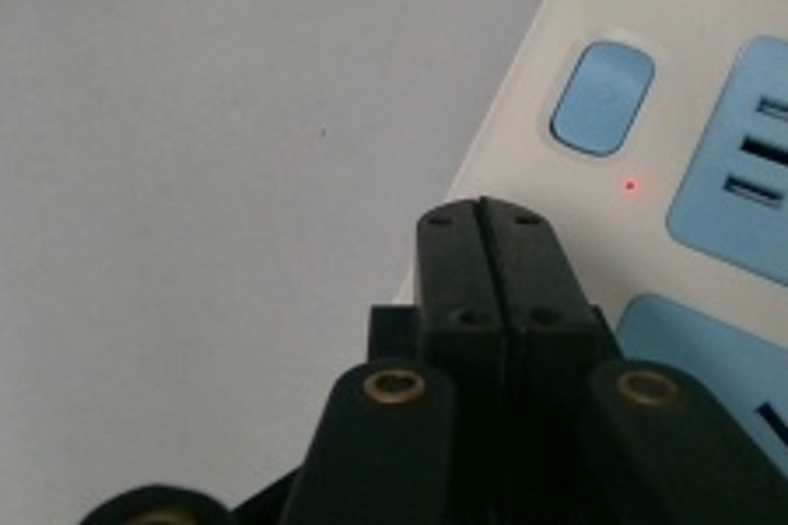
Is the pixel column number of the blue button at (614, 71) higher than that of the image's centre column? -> yes
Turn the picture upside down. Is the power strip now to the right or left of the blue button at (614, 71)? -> left
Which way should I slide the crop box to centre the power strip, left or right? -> right
